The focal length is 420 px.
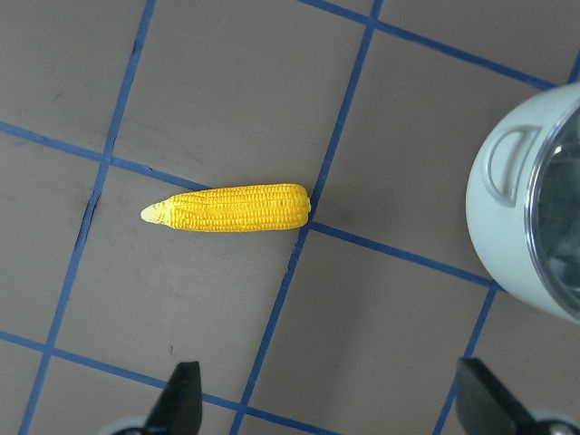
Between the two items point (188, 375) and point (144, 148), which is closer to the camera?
point (188, 375)

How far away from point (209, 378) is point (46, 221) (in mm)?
265

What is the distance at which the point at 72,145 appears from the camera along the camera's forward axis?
0.47 meters

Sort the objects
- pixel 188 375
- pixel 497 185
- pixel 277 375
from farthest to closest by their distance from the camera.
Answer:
pixel 277 375, pixel 497 185, pixel 188 375

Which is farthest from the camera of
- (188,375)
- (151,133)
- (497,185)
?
(151,133)

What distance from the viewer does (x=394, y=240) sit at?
49.8cm

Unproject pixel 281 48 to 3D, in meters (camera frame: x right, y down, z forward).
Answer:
(-0.014, -0.190, 0.472)

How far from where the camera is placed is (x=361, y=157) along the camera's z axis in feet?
1.60

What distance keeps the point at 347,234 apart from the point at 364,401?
0.21m

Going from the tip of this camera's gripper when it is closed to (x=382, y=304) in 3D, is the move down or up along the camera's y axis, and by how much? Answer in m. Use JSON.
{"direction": "down", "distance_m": 0.047}

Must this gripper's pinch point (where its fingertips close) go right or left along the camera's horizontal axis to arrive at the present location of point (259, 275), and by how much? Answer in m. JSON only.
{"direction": "left", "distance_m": 0.052}

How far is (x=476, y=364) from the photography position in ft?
0.45

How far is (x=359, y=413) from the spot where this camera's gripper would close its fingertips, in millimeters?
406

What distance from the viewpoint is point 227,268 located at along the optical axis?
1.623ft

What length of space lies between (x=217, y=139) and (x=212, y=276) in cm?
16.1

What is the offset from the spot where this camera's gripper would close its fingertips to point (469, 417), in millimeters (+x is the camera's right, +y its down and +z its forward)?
(45, 6, -26)

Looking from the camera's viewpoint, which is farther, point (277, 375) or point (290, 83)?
point (277, 375)

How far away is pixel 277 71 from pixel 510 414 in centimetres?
43.1

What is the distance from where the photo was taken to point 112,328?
1.628 feet

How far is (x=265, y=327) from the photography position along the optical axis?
19.78 inches

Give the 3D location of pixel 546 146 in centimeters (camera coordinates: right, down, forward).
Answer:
(21.6, -6.0, 35.8)

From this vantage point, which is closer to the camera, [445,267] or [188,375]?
[188,375]

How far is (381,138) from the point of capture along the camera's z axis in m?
0.49

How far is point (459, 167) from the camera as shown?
492mm

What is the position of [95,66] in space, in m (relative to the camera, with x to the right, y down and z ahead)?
(-0.221, -0.168, 0.467)

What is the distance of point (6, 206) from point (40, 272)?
0.08 metres

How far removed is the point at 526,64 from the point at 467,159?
0.415 ft
